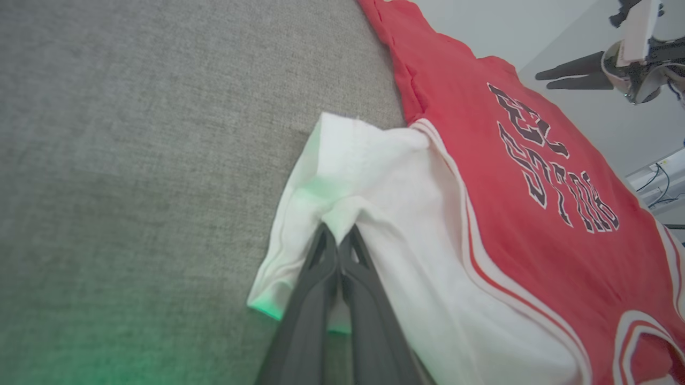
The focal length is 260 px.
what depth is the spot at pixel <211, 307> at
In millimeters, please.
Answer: 69 mm
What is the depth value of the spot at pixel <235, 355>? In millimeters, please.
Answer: 67 mm
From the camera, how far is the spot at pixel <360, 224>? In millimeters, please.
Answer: 92 mm
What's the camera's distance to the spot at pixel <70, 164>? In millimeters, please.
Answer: 69 mm
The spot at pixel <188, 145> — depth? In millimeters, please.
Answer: 84 mm
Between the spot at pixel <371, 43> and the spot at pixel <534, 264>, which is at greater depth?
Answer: the spot at pixel <371, 43>
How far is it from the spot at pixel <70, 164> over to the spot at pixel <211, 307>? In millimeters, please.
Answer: 55 mm
